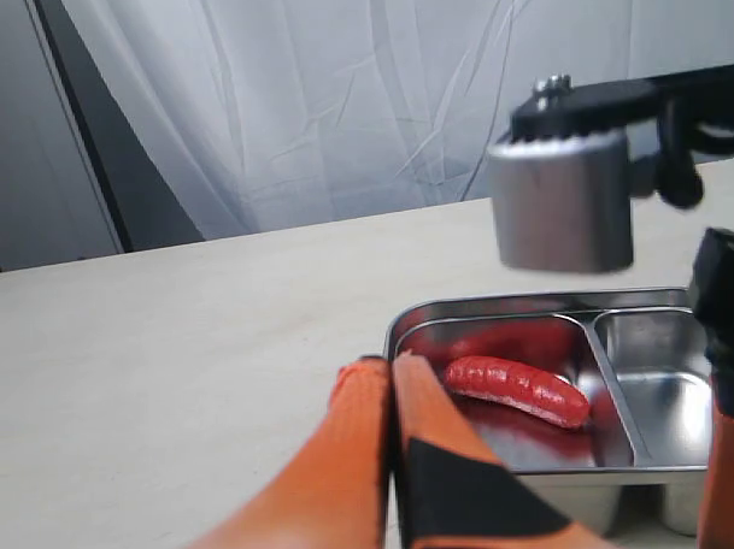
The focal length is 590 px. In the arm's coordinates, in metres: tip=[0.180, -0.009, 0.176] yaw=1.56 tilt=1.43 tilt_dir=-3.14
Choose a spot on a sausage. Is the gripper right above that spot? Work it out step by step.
Sausage: at (510, 383)
Going straight down, the gripper lands: below the picture
Gap right in the picture: about 0.069 m
Gap up in the picture: about 0.206 m
Picture right, in the arm's axes = (cos(yaw), sin(yaw)) = (cos(1.56), sin(1.56)) = (0.011, 1.000)
Picture up, in the arm's axes = (-sin(yaw), cos(yaw)) = (-1.000, 0.011)
Move = gap right * picture right + gap up * picture up = 0.069 * (0.011, 1.000) + 0.206 * (-1.000, 0.011) = (-0.205, 0.071) m
Goal = tip + move = (0.180, -0.009) + (-0.205, 0.071) = (-0.025, 0.062) m
Distance to move = sqrt((-0.205)^2 + 0.071^2) = 0.217 m
Lined up (within 0.02 m)? 0.217 >= 0.02, so no
